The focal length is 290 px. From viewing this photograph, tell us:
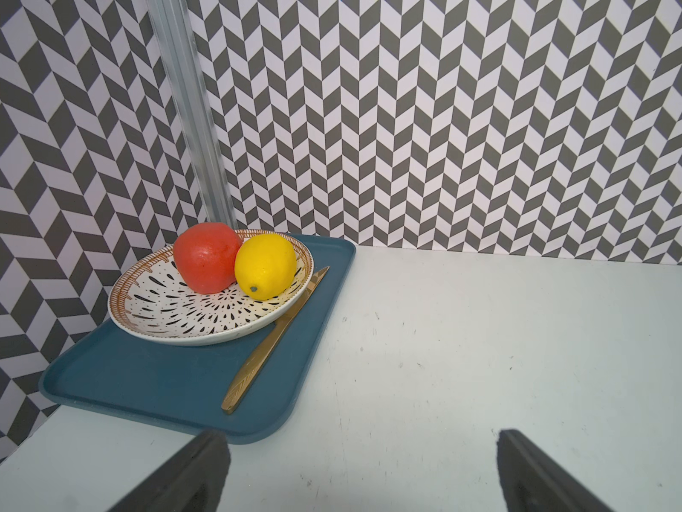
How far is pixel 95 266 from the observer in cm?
31.5

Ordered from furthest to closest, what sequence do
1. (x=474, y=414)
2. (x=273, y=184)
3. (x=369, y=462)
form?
1. (x=273, y=184)
2. (x=474, y=414)
3. (x=369, y=462)

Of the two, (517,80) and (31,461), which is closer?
(31,461)

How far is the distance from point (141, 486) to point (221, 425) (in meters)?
0.174

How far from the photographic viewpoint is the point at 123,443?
212 mm

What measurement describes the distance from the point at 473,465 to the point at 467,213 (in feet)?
1.111

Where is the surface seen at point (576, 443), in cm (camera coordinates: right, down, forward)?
(17.1, 12.7, 20.9)

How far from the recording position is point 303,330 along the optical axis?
0.973 ft

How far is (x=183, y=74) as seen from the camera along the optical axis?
396 mm

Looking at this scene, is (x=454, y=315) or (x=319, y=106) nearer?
(x=454, y=315)

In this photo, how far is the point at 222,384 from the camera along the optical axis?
0.249 m

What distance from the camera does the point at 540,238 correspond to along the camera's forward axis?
452mm

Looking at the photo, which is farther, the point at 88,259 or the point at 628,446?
the point at 88,259

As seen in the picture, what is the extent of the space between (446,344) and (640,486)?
0.478 feet

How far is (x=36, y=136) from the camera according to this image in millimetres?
255

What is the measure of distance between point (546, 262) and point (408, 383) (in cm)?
30.4

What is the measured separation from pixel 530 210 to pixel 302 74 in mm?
379

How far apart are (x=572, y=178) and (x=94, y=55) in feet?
1.984

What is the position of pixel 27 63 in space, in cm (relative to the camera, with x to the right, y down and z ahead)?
(-27.5, -15.8, 24.6)

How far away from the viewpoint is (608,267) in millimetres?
407

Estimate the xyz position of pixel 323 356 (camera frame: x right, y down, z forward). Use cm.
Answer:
(-1.6, 9.0, 27.0)

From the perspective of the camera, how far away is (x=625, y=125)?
1.237 ft

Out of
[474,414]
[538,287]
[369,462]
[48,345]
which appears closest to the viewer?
[369,462]
